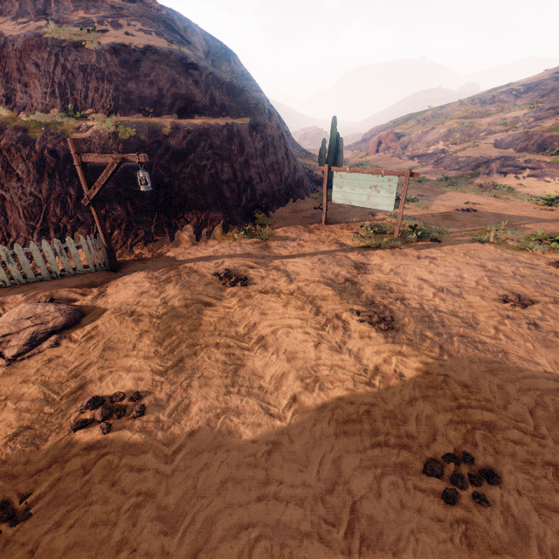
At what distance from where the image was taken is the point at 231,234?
9664 mm

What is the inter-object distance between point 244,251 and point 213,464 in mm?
6048

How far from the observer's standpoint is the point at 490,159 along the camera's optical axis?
2091cm

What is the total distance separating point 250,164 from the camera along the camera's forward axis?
12.7 metres

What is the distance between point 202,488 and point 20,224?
29.2 feet

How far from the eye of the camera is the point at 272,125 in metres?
14.9

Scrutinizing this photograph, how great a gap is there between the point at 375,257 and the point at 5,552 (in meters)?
8.50

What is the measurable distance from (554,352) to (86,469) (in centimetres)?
701

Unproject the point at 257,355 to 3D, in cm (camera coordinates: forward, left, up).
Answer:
(464, 37, -127)

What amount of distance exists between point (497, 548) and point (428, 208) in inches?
532

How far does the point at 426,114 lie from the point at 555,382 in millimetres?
48277

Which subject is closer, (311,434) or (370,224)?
(311,434)

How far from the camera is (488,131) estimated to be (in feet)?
87.6

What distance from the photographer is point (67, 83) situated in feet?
36.5

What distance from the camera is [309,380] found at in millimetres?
4141

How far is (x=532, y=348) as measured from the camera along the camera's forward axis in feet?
15.7

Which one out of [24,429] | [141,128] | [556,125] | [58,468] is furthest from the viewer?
[556,125]

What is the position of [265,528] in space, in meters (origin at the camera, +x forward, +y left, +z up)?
(2.61, 0.13, -2.33)

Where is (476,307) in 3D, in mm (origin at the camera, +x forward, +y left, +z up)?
(5977, -4212, -588)

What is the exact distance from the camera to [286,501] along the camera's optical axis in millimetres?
2793

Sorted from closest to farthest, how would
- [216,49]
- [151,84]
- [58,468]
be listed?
[58,468] → [151,84] → [216,49]

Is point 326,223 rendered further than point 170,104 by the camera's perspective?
No

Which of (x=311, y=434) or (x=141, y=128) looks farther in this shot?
(x=141, y=128)
